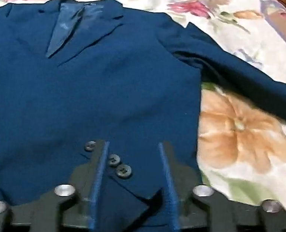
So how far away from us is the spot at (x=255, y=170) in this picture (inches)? Around 9 inches.
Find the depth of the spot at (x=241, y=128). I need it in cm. Roughly 27 centimetres.
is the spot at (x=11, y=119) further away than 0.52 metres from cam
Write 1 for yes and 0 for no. 0
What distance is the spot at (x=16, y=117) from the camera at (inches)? Roughly 9 inches.
